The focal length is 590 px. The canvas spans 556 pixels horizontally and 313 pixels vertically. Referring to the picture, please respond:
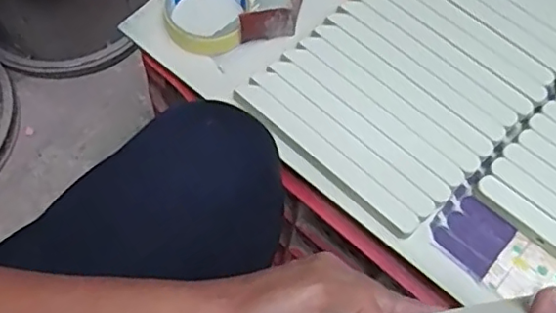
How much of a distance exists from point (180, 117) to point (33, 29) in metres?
0.526

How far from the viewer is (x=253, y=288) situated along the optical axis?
0.971 feet

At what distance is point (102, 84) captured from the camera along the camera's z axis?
0.886 metres

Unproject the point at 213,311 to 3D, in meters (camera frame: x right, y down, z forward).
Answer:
(-0.032, 0.076, 0.288)

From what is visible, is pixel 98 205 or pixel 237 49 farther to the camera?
pixel 237 49

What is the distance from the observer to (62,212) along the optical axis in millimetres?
420

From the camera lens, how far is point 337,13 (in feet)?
1.876

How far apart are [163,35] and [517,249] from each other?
365 millimetres

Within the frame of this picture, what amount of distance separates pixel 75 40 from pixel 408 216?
0.587 meters

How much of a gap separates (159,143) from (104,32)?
0.493 metres

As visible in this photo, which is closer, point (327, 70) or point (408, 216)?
point (408, 216)

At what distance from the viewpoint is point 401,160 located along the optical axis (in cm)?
52.0

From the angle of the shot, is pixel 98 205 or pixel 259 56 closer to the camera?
pixel 98 205

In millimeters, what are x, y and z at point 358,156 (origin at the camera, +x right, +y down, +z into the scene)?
(71, 0, 524)

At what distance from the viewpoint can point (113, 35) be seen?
86.2 centimetres

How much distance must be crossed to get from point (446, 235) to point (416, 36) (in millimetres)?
195

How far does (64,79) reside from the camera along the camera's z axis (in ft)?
2.914

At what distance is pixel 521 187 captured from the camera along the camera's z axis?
515mm

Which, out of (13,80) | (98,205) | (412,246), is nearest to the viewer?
(98,205)

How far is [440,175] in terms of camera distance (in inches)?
20.13

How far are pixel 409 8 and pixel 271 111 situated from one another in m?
0.178

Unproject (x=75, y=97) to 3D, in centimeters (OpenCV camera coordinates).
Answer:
(-30.4, -8.9, 87.4)

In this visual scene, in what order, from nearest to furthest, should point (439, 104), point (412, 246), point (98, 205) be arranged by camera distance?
point (98, 205) < point (412, 246) < point (439, 104)
